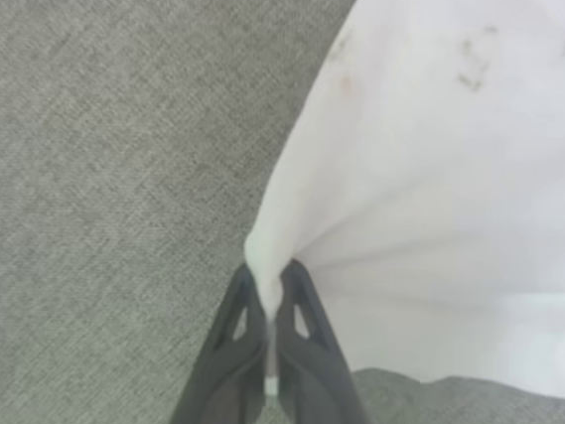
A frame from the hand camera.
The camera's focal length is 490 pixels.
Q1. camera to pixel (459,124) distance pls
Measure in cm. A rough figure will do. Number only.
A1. 11

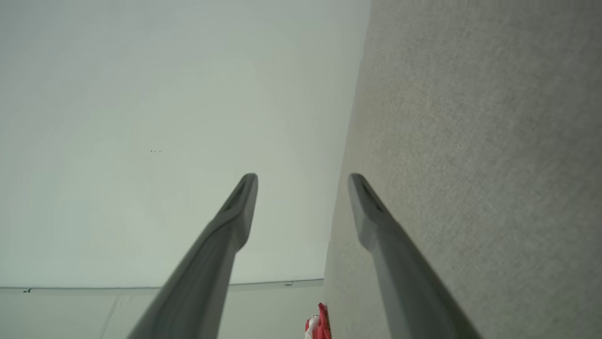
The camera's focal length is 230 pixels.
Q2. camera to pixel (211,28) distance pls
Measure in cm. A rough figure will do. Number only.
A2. 51

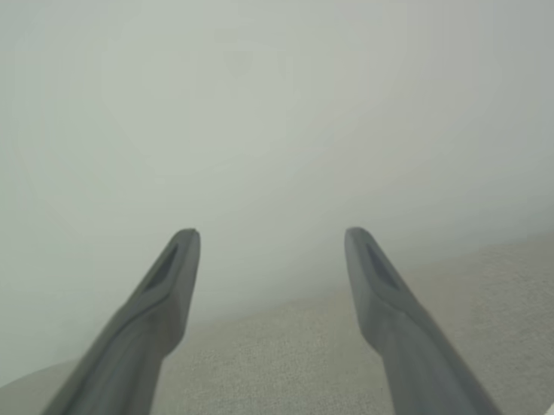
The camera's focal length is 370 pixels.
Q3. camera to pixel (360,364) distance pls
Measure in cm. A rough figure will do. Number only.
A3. 29

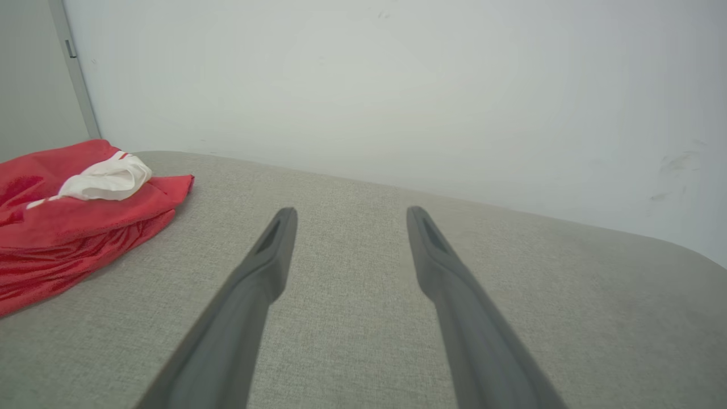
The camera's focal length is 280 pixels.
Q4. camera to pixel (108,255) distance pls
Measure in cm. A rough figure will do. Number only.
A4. 23

